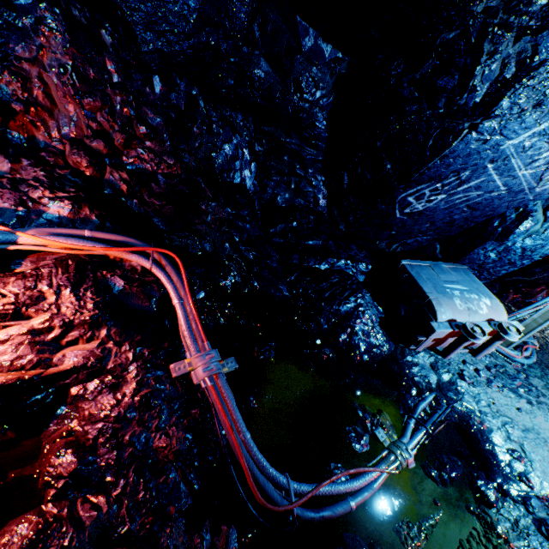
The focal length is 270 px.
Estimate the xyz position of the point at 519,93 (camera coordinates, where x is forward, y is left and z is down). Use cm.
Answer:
(231, -206, -153)

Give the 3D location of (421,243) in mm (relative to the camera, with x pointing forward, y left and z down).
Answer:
(4906, -2629, -560)

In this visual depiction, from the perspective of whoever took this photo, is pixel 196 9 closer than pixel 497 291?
Yes

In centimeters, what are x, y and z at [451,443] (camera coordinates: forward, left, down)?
(283, -183, 174)

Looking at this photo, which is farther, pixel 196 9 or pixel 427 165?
pixel 427 165

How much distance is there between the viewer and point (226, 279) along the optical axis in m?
3.12

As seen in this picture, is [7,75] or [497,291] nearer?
[7,75]

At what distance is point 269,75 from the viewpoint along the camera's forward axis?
9.62 feet

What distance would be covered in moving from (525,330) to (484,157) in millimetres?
2917

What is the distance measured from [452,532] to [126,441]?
2.55 meters

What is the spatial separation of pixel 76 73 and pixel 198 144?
117 centimetres

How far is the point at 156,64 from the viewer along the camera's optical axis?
269 centimetres

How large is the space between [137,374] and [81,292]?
0.74 metres

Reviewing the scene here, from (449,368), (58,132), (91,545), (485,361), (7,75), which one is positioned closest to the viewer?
(91,545)

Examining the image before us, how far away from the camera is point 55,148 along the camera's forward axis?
273cm

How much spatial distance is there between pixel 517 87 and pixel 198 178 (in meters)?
3.04

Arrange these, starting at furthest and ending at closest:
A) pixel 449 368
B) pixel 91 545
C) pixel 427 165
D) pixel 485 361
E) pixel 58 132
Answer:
pixel 485 361
pixel 449 368
pixel 427 165
pixel 58 132
pixel 91 545

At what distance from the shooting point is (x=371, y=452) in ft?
8.02

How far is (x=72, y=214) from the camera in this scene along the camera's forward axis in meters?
2.36

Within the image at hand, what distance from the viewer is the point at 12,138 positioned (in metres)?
2.59

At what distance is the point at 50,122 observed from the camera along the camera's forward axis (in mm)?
2637

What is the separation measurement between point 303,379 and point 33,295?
2.37 meters

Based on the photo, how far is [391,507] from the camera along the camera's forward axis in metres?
2.14
